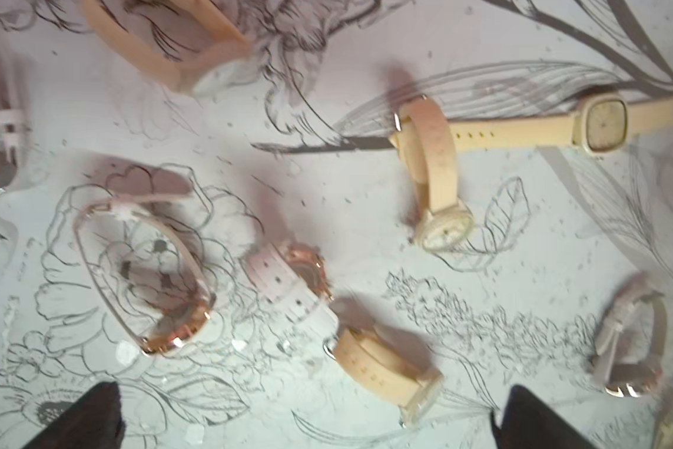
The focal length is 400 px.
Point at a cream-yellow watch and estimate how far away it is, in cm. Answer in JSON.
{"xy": [423, 136], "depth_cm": 18.0}
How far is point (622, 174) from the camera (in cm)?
24.8
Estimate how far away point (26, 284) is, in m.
0.186
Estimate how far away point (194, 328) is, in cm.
17.5
